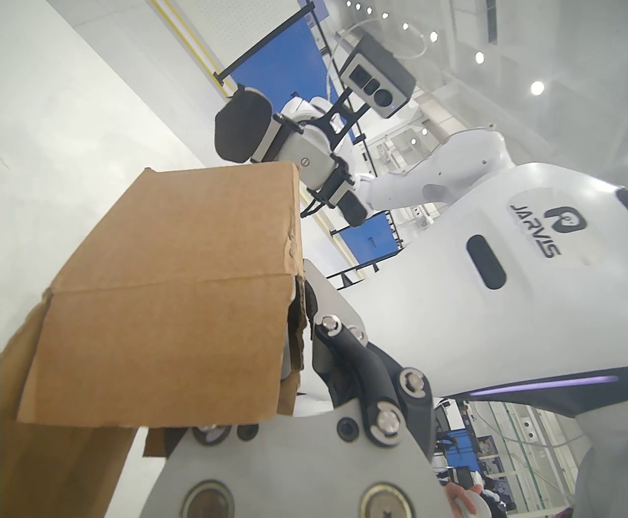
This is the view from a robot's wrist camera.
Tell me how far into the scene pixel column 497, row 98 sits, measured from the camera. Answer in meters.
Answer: 4.14 m
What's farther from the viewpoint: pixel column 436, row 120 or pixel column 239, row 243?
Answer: pixel column 436, row 120
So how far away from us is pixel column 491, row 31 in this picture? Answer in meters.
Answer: 3.46 m
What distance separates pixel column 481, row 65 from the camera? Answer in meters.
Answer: 4.03 m
